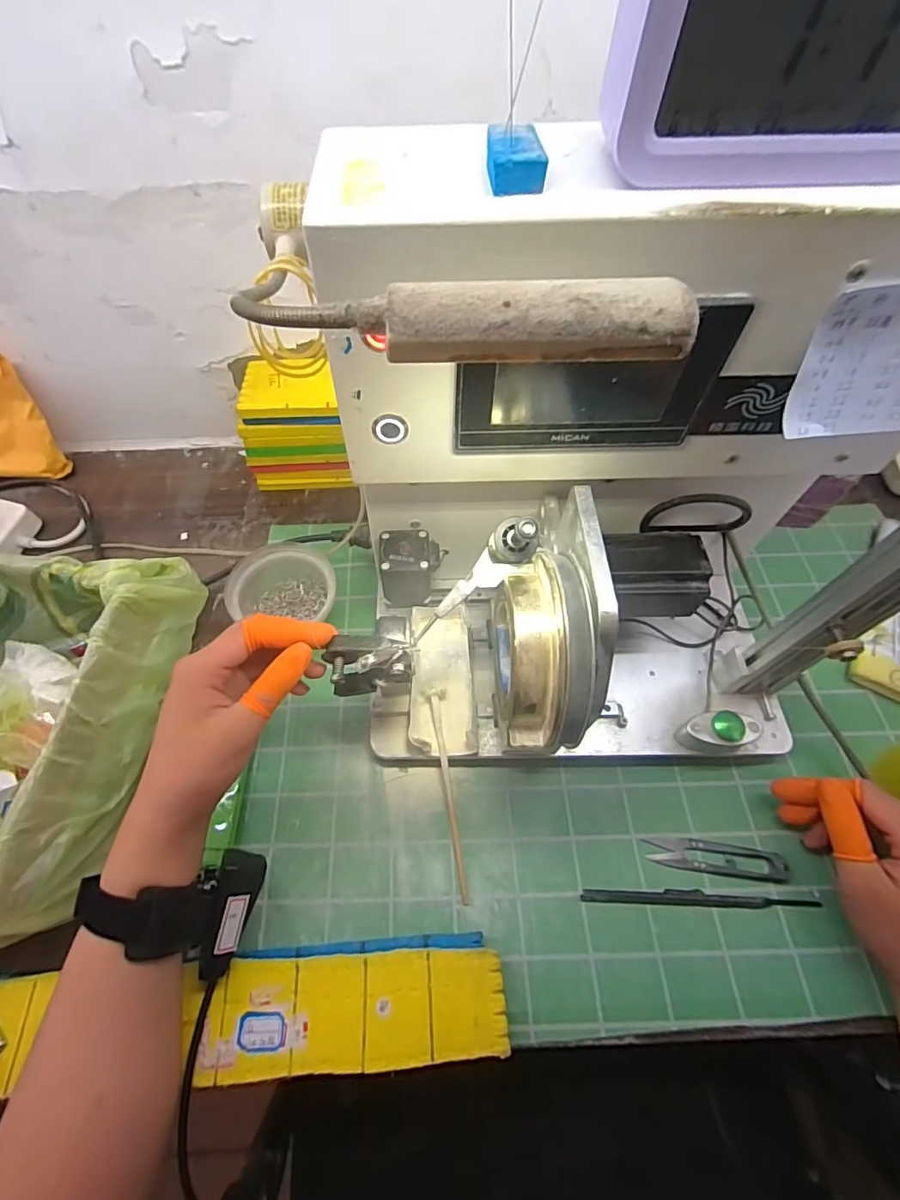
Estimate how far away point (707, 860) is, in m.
0.379
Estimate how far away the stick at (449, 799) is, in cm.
40.1
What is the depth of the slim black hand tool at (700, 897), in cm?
36.8
